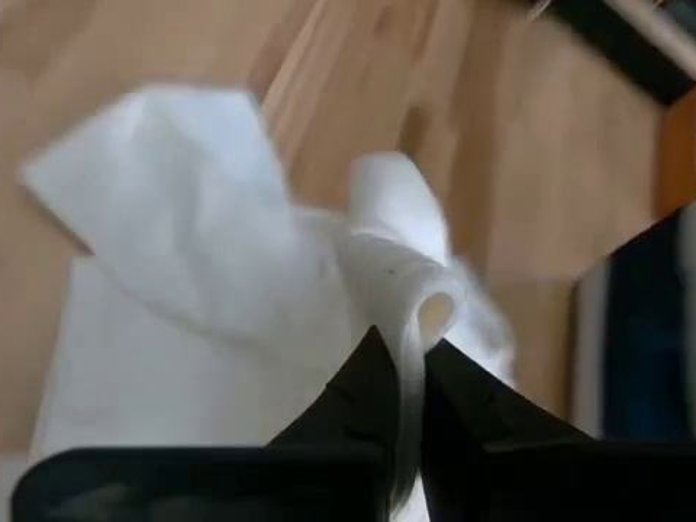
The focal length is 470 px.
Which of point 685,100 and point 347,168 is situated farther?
point 685,100

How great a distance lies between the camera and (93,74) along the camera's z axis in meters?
0.235

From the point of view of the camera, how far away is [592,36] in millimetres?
490

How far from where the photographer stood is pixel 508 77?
40.4cm

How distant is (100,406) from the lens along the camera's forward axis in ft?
0.612

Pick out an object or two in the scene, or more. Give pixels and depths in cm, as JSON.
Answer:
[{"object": "white cloth", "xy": [393, 296], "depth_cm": 9.8}]

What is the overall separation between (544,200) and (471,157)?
75 mm

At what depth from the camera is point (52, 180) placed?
0.209 meters

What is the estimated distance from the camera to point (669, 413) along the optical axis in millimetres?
223

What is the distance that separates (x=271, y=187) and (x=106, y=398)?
12.9 centimetres

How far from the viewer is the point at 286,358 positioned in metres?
0.225

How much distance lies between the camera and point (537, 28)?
0.457m

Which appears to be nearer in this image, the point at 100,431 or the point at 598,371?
the point at 100,431

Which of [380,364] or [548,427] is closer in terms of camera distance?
[548,427]

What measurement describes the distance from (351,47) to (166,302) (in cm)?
21.9

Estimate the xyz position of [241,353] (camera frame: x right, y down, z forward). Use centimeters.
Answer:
(-4.9, 4.3, 22.0)

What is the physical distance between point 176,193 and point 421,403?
181mm

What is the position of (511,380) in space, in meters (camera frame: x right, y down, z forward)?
(0.102, 0.075, 0.291)
